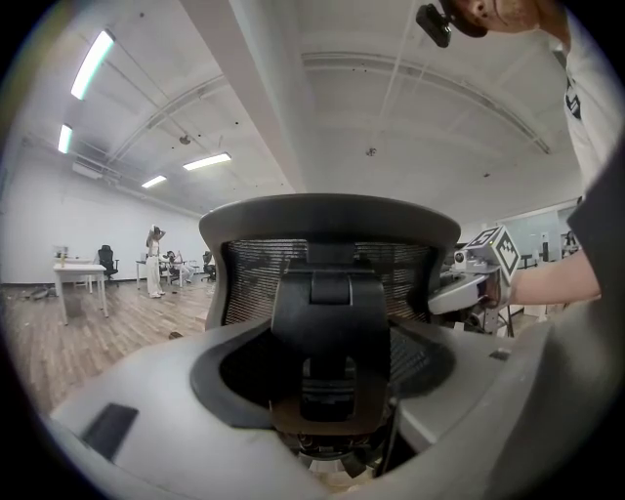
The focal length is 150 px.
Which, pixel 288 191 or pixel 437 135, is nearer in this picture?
pixel 437 135

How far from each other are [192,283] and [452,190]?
912.4 cm

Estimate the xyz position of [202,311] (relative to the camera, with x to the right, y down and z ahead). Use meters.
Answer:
(-2.071, 1.131, 2.059)

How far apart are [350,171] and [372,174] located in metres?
0.658

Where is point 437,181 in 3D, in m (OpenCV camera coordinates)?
(3.555, -2.012, 3.578)

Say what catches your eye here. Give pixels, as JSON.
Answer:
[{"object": "black back support", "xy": [326, 322]}]

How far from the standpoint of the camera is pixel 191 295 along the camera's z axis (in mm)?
2733

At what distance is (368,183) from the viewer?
4.251 meters

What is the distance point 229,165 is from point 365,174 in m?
3.778

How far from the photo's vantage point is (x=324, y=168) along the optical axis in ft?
11.732

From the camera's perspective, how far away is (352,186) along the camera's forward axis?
4.492 metres

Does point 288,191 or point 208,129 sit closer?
point 208,129

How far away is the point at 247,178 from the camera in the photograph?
13.479 feet

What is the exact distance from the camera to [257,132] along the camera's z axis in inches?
94.44

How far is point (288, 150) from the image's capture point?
1.318 metres

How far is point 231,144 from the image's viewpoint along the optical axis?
2573 mm

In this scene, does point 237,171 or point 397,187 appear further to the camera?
point 397,187

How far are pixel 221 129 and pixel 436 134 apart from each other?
4.217m
